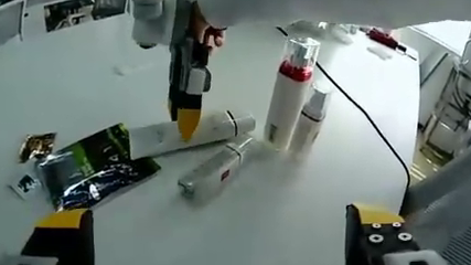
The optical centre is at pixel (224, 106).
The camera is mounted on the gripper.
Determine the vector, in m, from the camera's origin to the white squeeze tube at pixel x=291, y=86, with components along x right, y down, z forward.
(0.087, -0.020, 0.281)
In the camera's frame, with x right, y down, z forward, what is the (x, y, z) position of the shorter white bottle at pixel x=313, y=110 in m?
(0.114, 0.010, 0.273)
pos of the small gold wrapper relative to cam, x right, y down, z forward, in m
(-0.291, 0.068, 0.278)
